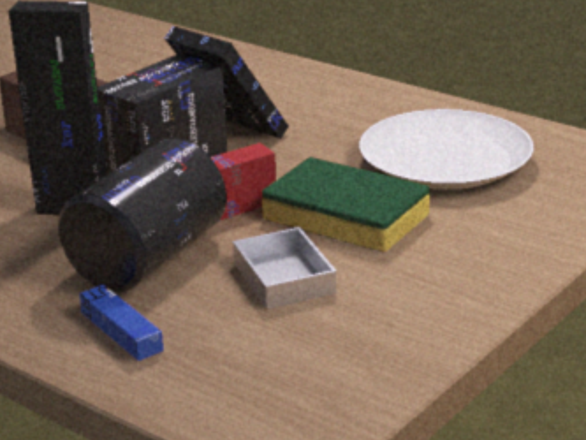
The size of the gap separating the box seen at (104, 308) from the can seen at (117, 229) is 0.4 inches.
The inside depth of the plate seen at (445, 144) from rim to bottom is 0.5 inches.
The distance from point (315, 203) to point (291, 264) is 2.3 inches.
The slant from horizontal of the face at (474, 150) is 0 degrees.
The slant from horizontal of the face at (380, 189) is 0 degrees.
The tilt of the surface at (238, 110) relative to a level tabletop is 56 degrees.
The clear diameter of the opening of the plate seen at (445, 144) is 5.3 inches.
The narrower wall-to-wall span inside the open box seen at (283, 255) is 1.9 inches.
